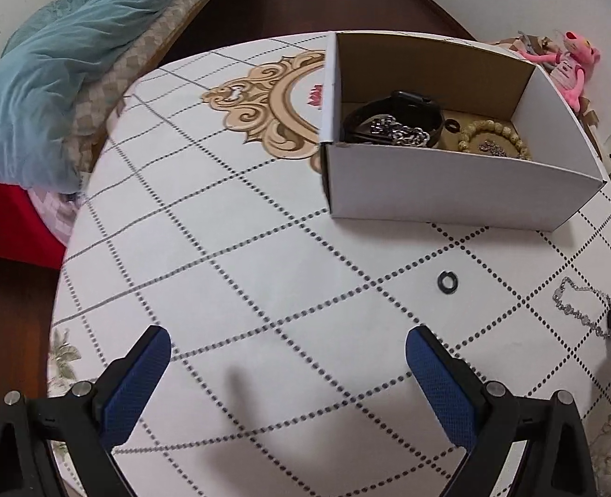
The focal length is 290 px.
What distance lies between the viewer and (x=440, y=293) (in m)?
0.160

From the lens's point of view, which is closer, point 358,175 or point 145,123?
point 358,175

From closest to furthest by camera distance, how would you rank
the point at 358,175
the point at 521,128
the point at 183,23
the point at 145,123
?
1. the point at 358,175
2. the point at 521,128
3. the point at 145,123
4. the point at 183,23

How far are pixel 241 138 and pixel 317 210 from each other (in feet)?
0.322

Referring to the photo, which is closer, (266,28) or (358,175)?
(358,175)

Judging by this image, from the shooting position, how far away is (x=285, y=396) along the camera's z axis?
0.484 ft

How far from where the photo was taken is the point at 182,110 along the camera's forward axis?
255mm

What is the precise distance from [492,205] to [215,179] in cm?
19.7

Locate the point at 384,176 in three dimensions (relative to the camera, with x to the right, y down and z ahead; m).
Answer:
(0.040, -0.036, 0.138)

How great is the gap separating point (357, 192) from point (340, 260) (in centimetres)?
4.4

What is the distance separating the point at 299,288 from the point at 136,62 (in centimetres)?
56.1

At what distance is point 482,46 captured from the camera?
26.6 cm

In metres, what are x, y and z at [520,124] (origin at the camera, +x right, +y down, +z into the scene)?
(0.197, -0.110, 0.189)

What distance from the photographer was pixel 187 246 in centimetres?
19.2

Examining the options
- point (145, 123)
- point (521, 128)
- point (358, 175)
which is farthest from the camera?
point (145, 123)

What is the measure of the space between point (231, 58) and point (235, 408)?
0.358 metres

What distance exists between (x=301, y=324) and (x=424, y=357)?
8.2 centimetres

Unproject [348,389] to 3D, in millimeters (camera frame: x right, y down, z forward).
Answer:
(25, 78, 146)

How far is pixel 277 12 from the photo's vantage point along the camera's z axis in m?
1.248

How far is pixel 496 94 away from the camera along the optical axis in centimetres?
18.3

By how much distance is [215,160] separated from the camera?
0.722 ft

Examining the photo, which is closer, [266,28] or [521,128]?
[521,128]

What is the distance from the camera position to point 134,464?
13.1 cm
